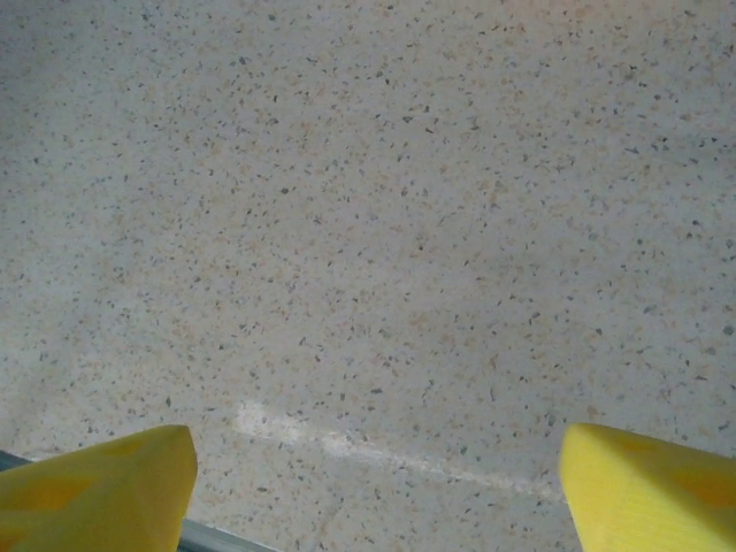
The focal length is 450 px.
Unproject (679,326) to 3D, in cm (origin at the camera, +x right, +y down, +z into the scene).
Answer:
(12.5, 1.8, 18.0)

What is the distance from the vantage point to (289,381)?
0.763ft

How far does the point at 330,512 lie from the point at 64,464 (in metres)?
0.180

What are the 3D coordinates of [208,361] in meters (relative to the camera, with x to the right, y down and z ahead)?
(-0.089, 0.045, 0.247)

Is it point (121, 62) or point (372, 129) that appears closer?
point (372, 129)

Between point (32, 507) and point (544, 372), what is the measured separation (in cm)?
18.1

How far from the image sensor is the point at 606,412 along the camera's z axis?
0.189 meters

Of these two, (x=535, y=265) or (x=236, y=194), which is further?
(x=236, y=194)

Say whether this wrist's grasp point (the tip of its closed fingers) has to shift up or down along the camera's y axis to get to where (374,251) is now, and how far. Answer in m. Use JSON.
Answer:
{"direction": "up", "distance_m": 0.049}

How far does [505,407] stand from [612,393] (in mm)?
44

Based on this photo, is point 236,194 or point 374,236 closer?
point 374,236

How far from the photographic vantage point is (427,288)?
8.29 inches

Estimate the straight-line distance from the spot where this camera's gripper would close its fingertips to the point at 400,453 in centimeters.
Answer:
13.3

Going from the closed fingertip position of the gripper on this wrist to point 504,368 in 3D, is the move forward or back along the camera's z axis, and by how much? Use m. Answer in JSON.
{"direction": "forward", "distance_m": 0.108}

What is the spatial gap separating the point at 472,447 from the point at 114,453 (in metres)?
0.165

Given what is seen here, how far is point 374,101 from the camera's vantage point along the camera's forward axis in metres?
0.216

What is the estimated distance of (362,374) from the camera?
221 millimetres

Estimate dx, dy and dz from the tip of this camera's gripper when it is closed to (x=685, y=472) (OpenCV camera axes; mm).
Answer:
(48, -5, -24)

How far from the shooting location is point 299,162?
22.8 centimetres

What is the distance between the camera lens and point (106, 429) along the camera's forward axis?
0.269 metres

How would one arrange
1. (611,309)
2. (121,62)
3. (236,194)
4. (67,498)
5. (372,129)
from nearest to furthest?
(67,498), (611,309), (372,129), (236,194), (121,62)

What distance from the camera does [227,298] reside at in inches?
9.55

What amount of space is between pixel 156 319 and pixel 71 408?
8.8 centimetres

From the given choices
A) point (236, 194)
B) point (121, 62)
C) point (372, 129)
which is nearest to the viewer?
point (372, 129)

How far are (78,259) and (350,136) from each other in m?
0.186

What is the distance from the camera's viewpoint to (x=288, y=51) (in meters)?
0.229

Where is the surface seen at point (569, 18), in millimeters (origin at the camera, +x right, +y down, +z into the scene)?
(85, -112, 190)
